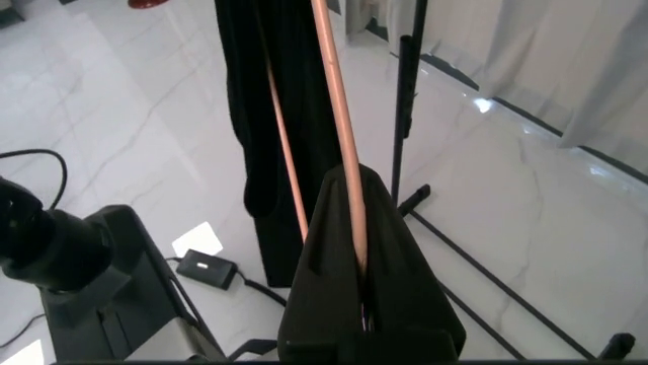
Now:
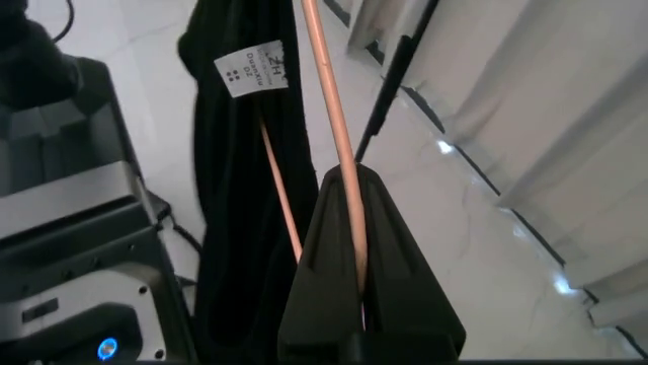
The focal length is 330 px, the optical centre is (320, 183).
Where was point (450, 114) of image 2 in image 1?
[478, 65]
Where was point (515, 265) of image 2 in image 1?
[606, 208]
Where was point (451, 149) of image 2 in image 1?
[491, 104]
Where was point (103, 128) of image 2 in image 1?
[148, 282]
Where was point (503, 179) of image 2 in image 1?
[562, 116]
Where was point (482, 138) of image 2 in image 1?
[523, 78]
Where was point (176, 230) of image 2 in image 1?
[249, 285]
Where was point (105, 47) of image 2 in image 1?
[130, 129]
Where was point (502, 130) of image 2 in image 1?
[543, 66]
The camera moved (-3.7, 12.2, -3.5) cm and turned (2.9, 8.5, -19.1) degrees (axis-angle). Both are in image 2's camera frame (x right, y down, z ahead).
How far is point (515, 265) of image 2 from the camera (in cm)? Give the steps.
In image 1: (606, 208)
Lens distortion: small
Without the rotation = (606, 208) rotated by (-2.9, -8.5, 19.1) degrees = (509, 298)
Shift in y = 298 - 265 = 33 px
Pixels from centre = 298 - 183 = 115 px
Depth = (focal length * move down - pixels from centre * move ahead) / shift = (330 * 12.2 - 115 * (-3.5)) / 33 = (4026 - (-402.5)) / 33 = 4428.5 / 33 = 134.2 cm
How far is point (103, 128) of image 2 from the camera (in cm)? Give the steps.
In image 1: (148, 282)
Lens distortion: small
Without the rotation = (148, 282) rotated by (-2.9, -8.5, 19.1) degrees = (48, 233)
Shift in y = 233 - 128 = 105 px
Pixels from centre = 233 - 183 = 50 px
Depth = (focal length * move down - pixels from centre * move ahead) / shift = (330 * 12.2 - 50 * (-3.5)) / 105 = (4026 - (-175)) / 105 = 4201 / 105 = 40.0 cm
